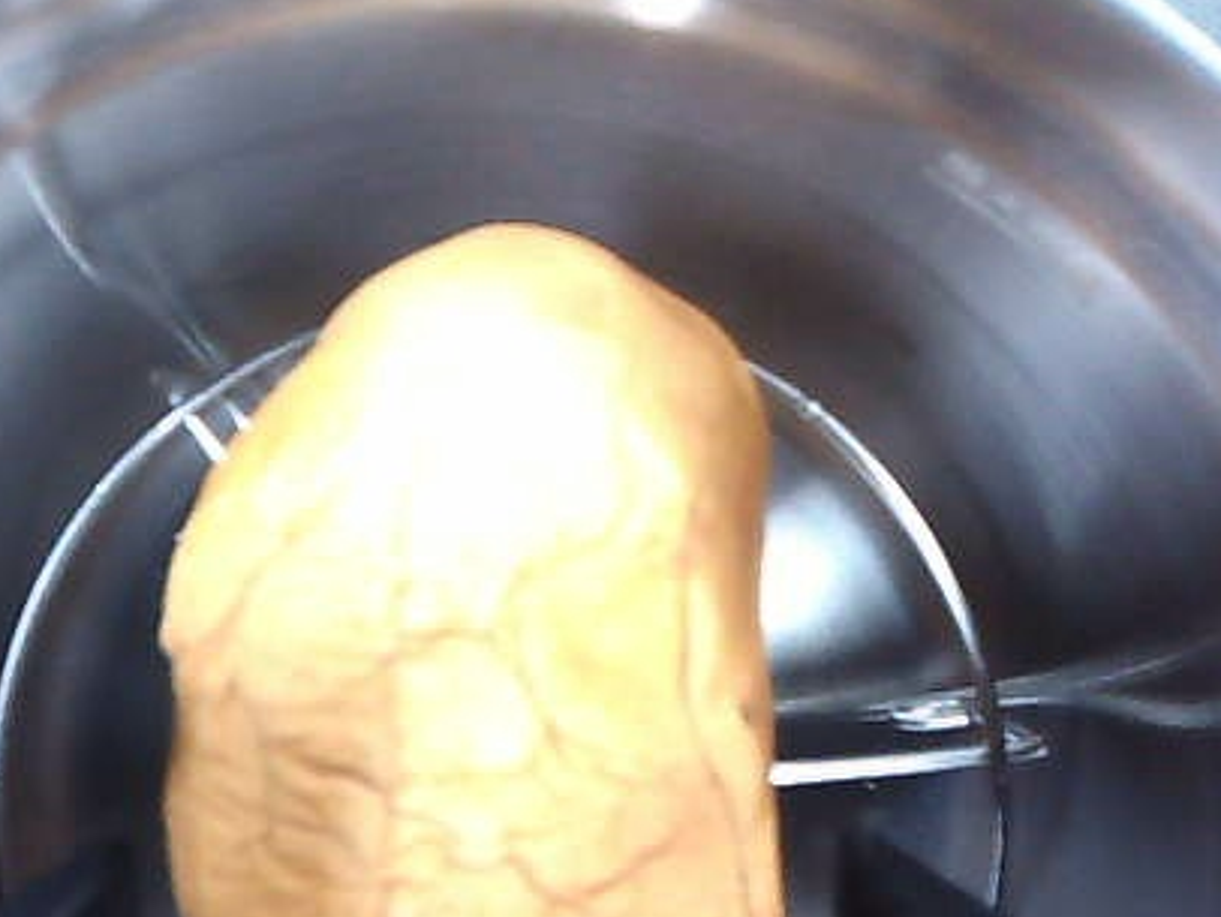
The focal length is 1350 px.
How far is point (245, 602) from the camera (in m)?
0.10
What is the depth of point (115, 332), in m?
0.13
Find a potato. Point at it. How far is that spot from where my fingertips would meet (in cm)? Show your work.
Where the fingertips would meet: pixel (495, 877), depth ~ 12.3 cm
Potato: pixel (470, 804), depth ~ 9.4 cm
Ahead = object depth - fingertip depth = 9.4 - 12.3 = -2.9 cm
Right of the fingertips ~ -0.2 cm
Down from the fingertips ~ -1.2 cm
Distance = sqrt(ahead**2 + right**2 + down**2) = sqrt((-2.9)**2 + (-0.2)**2 + (-1.2)**2) = 3.1 cm
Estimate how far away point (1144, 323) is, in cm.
10.9
